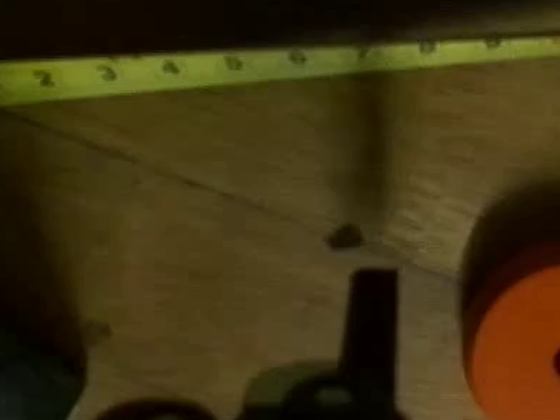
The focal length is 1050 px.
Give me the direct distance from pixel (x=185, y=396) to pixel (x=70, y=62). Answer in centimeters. 6.2 cm
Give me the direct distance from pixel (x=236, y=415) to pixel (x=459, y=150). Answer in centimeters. 6.3 cm
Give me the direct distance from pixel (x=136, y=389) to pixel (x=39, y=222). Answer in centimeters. 3.4 cm
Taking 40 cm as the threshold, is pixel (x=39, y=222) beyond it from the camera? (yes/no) no
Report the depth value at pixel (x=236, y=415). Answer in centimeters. 19.0 cm
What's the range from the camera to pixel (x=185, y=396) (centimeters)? 19.0 cm
